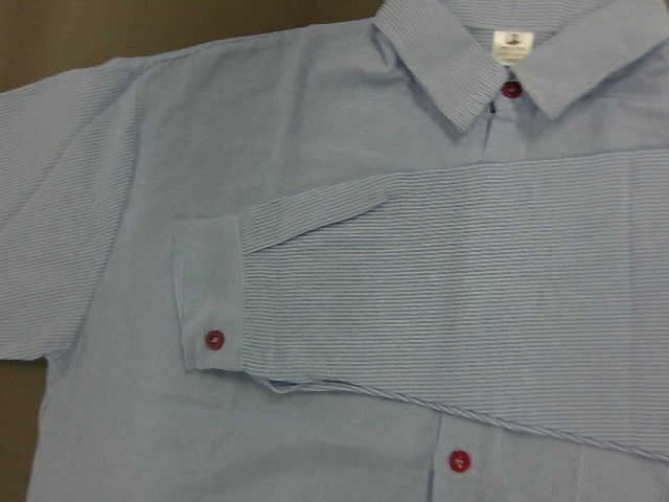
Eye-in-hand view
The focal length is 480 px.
> If the image centre were the origin and the x-axis pointed left, would the collar tag at pixel [512, 46]'s x value be positive or negative? Format: JSON
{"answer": "negative"}
> If arms enter from the left and right edges of the photo and the nearer arm always does the grasp, should the left arm take the collar tag at pixel [512, 46]? Format: JSON
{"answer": "no"}
